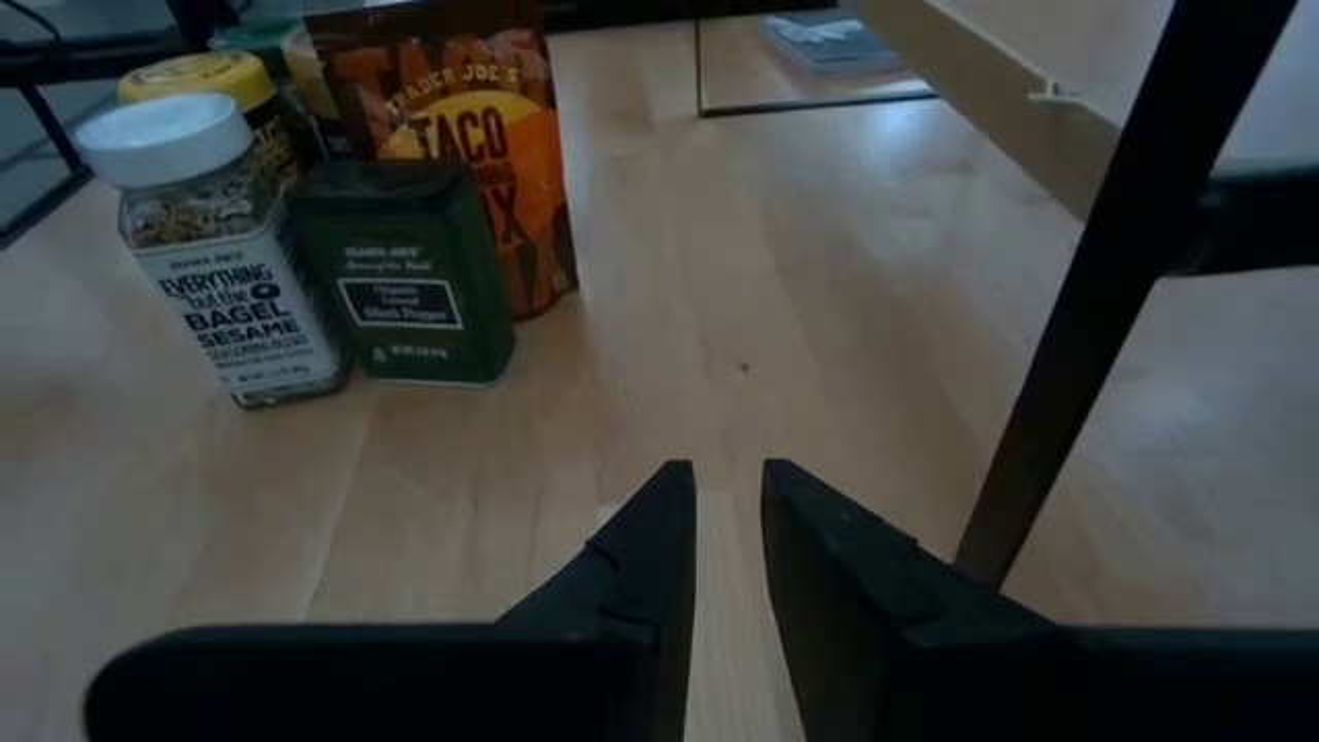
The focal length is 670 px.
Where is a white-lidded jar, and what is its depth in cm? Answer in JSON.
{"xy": [167, 145], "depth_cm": 19.5}
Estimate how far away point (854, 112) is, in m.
0.45
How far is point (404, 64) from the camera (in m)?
0.24
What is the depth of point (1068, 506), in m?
0.21
